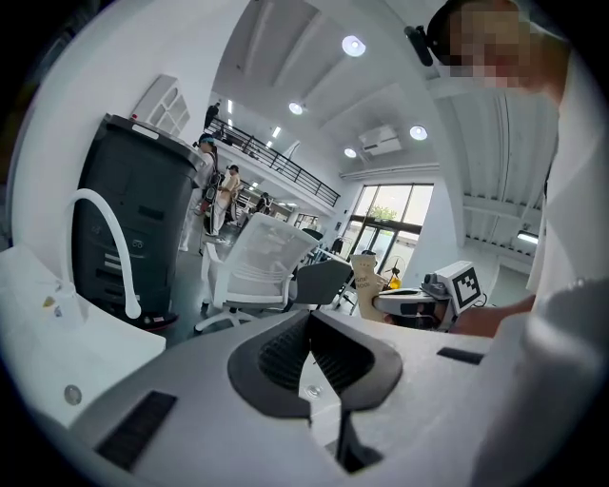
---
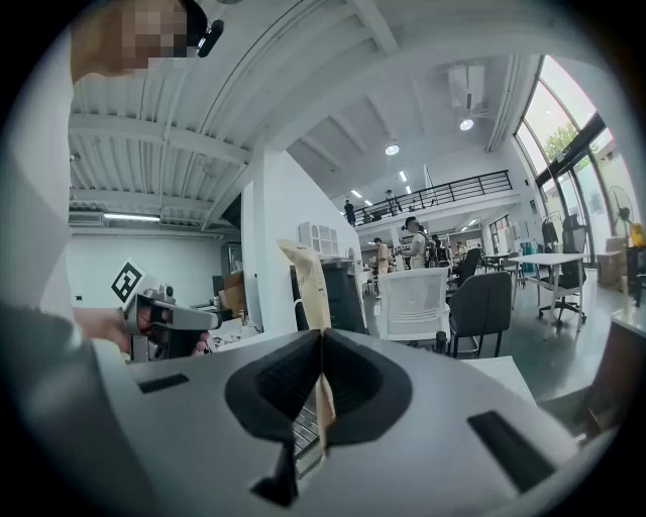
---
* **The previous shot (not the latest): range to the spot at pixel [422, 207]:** 3.97 metres.
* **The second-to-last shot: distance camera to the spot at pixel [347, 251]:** 5.87 metres.
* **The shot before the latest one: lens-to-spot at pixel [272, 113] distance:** 4.25 metres.
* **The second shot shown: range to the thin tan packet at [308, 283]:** 0.12 metres.
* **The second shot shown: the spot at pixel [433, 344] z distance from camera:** 0.78 metres.
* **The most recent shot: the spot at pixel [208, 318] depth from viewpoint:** 0.18 metres.
